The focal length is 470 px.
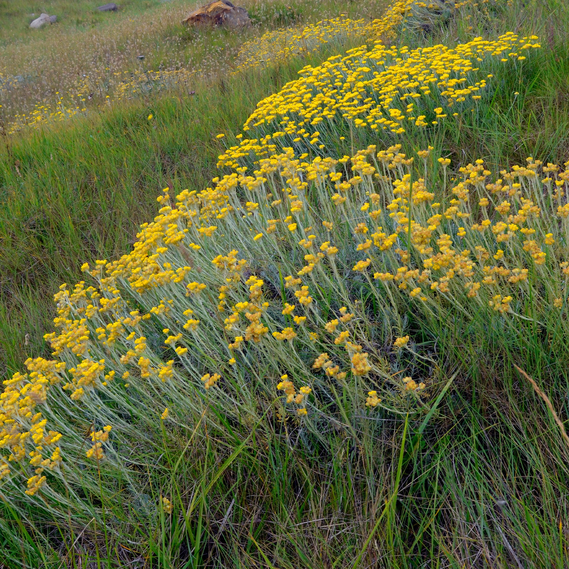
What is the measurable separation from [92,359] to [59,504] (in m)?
0.73

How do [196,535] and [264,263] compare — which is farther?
[264,263]

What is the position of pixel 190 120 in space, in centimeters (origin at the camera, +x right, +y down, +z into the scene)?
(-108, -189, 538)

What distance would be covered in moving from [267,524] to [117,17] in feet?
79.2

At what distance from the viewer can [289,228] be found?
232 cm

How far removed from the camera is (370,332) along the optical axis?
2.25 metres

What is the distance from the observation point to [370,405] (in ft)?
5.52

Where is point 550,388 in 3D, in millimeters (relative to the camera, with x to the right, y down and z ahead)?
(1004, 393, 1763)

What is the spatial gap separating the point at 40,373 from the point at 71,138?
419 cm

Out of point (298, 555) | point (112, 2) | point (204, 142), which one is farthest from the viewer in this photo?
point (112, 2)

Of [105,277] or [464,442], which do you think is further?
[105,277]

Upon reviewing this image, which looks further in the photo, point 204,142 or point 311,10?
point 311,10

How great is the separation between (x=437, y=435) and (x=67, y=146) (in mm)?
5273

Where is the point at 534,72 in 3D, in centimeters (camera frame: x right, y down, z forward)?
(219, -186, 409)

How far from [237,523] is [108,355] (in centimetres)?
142

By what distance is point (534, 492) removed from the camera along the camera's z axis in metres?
1.62

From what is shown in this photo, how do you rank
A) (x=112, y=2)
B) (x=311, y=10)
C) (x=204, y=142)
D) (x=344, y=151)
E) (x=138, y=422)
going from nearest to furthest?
1. (x=138, y=422)
2. (x=344, y=151)
3. (x=204, y=142)
4. (x=311, y=10)
5. (x=112, y=2)

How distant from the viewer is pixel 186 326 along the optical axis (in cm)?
208

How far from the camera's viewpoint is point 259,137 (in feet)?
15.9

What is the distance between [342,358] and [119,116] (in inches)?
204

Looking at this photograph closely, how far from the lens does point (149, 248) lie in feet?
9.38

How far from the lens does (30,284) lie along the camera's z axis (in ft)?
13.1

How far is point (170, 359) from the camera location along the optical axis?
2070 millimetres
